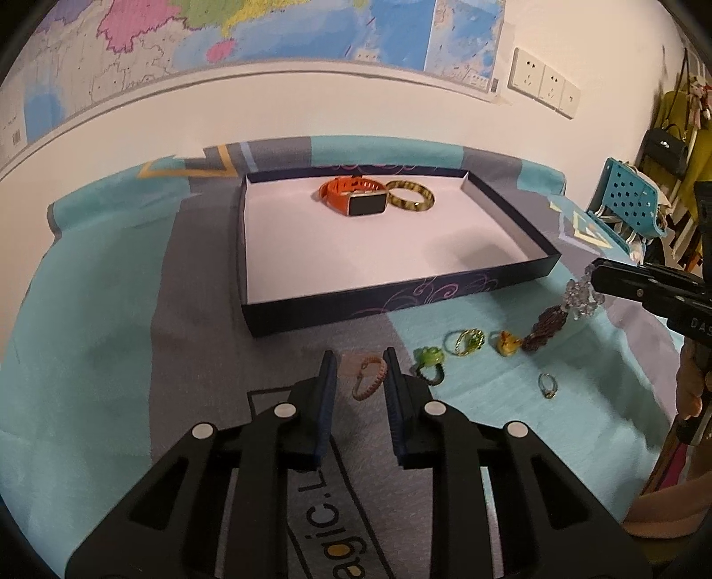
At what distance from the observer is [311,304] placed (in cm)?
15.9

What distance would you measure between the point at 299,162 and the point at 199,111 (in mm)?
159

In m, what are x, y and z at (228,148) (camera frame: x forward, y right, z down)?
(0.290, -0.167, -0.178)

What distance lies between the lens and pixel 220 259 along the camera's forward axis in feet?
0.68

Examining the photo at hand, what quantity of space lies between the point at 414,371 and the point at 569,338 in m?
0.16

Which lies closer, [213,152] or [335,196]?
[335,196]

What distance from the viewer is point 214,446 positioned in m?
0.06

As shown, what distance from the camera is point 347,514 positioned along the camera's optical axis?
100 millimetres

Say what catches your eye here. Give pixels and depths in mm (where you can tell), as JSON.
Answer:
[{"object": "green frog ring", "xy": [429, 363]}, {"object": "dark box tray", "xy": [400, 300], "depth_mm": 186}, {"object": "small silver ring", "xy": [547, 385]}, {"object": "blue rack", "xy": [628, 196]}, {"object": "gold-green ring", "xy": [467, 341]}, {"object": "clear crystal bead bracelet", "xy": [578, 295]}]

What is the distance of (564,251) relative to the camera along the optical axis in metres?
0.30

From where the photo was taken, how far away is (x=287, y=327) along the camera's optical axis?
0.17 m

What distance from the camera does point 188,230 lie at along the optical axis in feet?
0.75

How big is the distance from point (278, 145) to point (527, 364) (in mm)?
364

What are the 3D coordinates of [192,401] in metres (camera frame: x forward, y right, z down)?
(0.128, -0.097, 0.066)

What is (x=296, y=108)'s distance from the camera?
0.974ft

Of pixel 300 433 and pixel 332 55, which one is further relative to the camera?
pixel 332 55

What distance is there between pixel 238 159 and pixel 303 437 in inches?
13.39

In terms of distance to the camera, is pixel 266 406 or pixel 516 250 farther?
pixel 516 250
